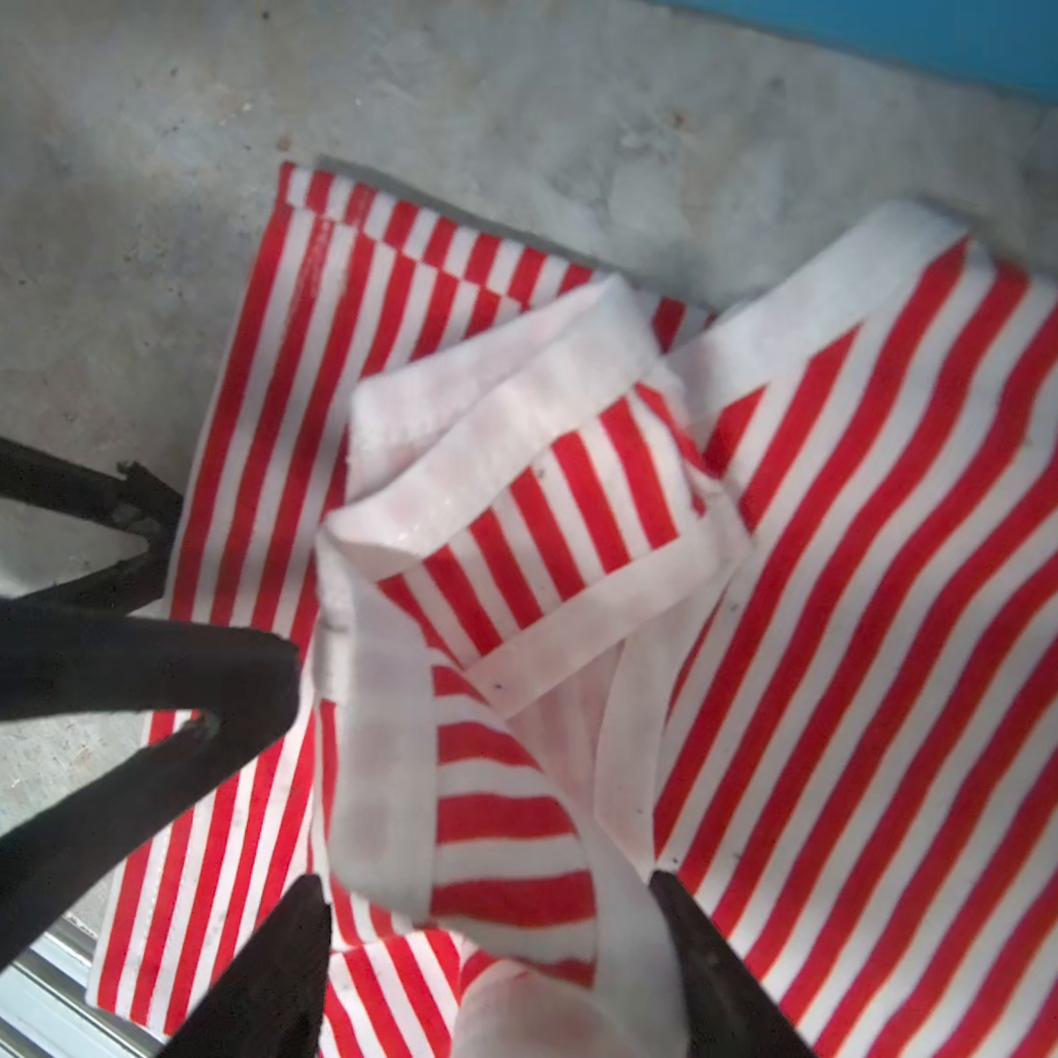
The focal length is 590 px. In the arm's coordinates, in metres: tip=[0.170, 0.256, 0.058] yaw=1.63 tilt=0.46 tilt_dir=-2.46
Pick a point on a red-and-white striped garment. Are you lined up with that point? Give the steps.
Red-and-white striped garment: pixel (376, 280)
Spot straight below the gripper: (522, 778)
Offset right in the image ≈ -0.033 m
Offset up in the image ≈ 0.105 m
Image right, in the arm's axes = (cos(yaw), sin(yaw)) = (cos(1.63), sin(1.63)) = (-0.059, 0.998)
Image up, in the arm's axes = (-sin(yaw), cos(yaw)) = (-0.998, -0.059)
Move = offset right × image right + offset up × image up = -0.033 × (-0.059, 0.998) + 0.105 × (-0.998, -0.059) = (-0.103, -0.039) m
New position = tip + move = (0.170, 0.256) + (-0.103, -0.039) = (0.067, 0.217) m
Length of the move = √((-0.103)² + (-0.039)²) = 0.110 m
Lined up (within 0.02 m)? 0.110 ≥ 0.02, so no
